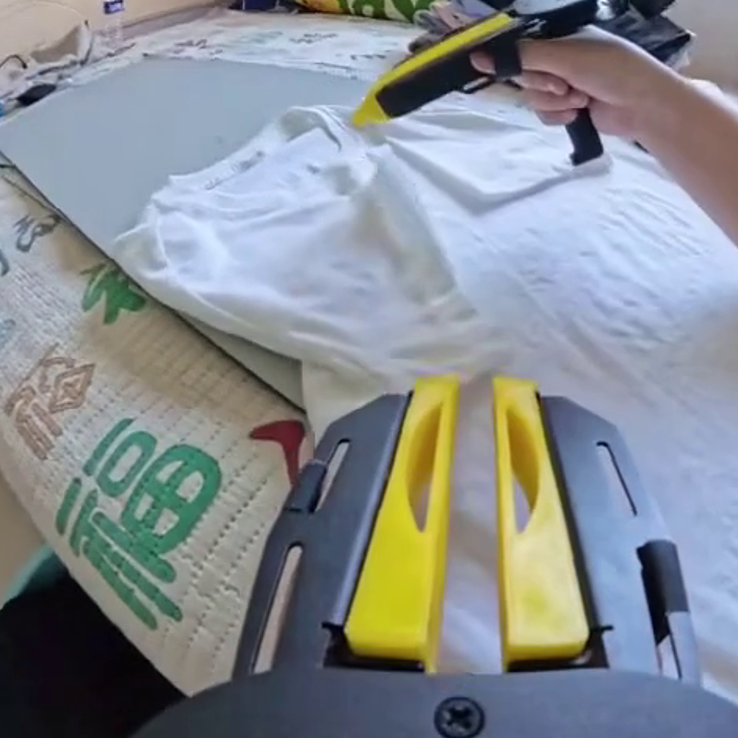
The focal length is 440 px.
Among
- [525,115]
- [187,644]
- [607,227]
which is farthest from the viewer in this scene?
[525,115]

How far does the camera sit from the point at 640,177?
0.388 metres

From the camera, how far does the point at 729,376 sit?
0.223 metres

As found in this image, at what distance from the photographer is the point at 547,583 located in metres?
0.064

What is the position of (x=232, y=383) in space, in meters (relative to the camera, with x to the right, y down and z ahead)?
(-0.084, 0.008, 0.267)

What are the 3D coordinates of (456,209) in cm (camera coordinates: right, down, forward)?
(7.1, -13.7, 35.6)

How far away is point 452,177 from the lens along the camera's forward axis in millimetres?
385

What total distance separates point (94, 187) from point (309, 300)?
363 mm

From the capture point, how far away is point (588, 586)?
0.061 metres

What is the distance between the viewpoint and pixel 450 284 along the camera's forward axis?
29.3 centimetres

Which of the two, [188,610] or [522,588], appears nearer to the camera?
[522,588]

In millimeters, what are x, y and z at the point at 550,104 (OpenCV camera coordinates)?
(115, -183, 249)

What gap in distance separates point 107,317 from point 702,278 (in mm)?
483

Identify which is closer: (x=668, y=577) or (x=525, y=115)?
(x=668, y=577)

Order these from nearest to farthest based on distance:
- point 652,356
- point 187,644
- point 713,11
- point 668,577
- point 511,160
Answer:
point 668,577 < point 187,644 < point 652,356 < point 511,160 < point 713,11

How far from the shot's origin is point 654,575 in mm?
60

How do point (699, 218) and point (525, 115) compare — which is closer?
point (699, 218)

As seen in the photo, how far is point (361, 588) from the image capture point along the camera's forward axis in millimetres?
69

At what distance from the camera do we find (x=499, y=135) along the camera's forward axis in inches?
18.37

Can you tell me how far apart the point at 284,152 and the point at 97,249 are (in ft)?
0.707

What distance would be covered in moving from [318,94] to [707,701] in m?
0.720

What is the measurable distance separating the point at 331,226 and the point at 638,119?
0.803 feet

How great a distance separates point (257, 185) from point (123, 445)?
0.876 ft
